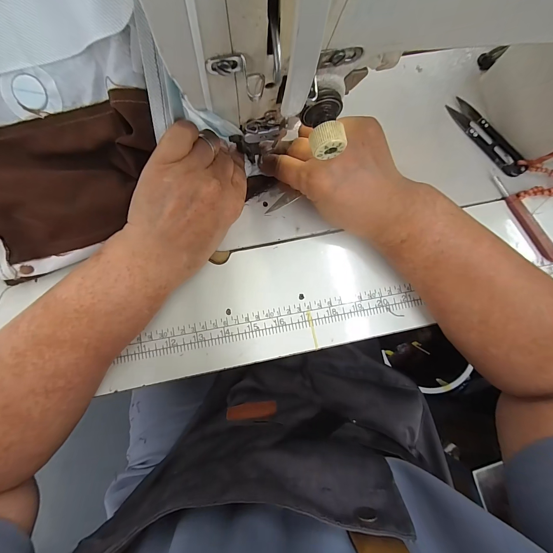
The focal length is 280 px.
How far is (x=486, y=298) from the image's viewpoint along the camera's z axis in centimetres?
21.7

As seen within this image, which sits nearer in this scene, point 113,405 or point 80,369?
point 80,369

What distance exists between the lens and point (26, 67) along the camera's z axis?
18.8 cm

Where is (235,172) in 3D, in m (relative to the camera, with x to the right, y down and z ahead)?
(-0.034, -0.085, 0.229)

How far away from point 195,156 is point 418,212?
0.176m

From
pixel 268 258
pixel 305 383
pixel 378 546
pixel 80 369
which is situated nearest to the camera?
pixel 378 546

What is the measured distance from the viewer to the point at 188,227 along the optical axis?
208mm

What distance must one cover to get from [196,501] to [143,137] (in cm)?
23.8

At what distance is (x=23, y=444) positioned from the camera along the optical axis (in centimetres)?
19.0

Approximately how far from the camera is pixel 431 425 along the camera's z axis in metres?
0.404

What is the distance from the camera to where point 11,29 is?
178 mm

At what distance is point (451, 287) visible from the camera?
225mm

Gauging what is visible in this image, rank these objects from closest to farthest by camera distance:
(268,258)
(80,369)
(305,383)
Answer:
(80,369), (268,258), (305,383)

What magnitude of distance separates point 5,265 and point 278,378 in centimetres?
35.5

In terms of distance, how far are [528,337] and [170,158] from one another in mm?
286

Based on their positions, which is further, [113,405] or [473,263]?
[113,405]

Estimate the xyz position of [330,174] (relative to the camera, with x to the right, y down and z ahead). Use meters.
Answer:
(0.041, -0.077, 0.211)

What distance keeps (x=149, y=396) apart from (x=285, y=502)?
1.077 feet

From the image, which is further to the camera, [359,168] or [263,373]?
[263,373]

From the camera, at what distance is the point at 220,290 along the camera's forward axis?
26.4cm

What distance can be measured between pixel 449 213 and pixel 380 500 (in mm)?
216

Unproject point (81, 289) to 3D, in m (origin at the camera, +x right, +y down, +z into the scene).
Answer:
(-0.136, 0.009, 0.195)

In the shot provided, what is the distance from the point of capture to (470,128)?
291 millimetres
